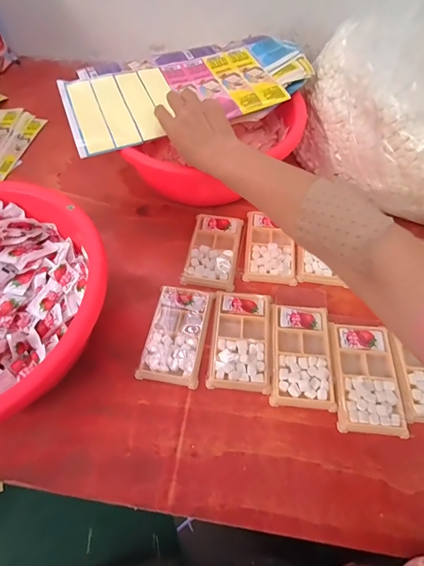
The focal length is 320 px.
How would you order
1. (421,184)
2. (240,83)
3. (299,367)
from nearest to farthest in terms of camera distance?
1. (299,367)
2. (421,184)
3. (240,83)

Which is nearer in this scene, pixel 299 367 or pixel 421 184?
pixel 299 367

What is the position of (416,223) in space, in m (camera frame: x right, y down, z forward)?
(0.332, -0.097, 0.520)

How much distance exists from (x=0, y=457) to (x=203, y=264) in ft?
1.137

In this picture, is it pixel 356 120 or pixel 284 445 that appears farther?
pixel 356 120

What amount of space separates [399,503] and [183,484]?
23.1 centimetres

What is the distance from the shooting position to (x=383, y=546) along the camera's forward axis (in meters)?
0.317

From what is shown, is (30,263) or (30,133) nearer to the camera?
(30,263)

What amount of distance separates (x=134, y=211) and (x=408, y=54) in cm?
45.1

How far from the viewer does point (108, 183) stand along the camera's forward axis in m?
0.601

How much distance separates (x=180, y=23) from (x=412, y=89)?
61.6 cm

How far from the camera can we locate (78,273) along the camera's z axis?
0.401 meters

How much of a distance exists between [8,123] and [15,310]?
502 mm

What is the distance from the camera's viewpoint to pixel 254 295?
18.36 inches

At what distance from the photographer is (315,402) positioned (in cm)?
38.5

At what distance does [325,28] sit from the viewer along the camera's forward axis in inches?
27.40

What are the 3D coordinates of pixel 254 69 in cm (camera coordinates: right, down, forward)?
(7.2, -36.3, 54.3)

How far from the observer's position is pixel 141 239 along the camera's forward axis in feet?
1.740

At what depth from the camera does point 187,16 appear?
30.11 inches

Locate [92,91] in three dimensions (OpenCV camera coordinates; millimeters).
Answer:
(-192, -308, 514)

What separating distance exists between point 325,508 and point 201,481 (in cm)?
13.3

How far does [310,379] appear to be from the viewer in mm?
398

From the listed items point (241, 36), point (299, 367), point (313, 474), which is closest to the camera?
point (313, 474)
